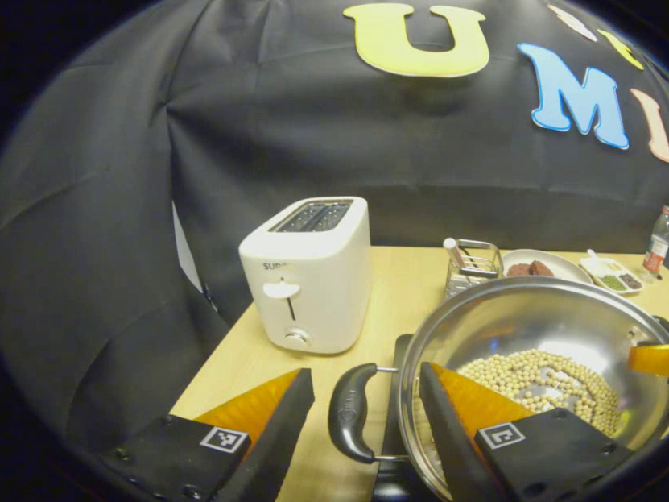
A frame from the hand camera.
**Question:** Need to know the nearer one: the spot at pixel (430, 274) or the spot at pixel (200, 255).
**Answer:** the spot at pixel (430, 274)

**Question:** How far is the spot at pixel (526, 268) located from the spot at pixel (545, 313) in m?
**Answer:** around 0.262 metres

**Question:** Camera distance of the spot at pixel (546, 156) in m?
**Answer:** around 0.410 metres

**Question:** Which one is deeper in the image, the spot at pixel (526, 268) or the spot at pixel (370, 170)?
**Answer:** the spot at pixel (370, 170)

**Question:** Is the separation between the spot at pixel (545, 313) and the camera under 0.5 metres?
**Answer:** yes

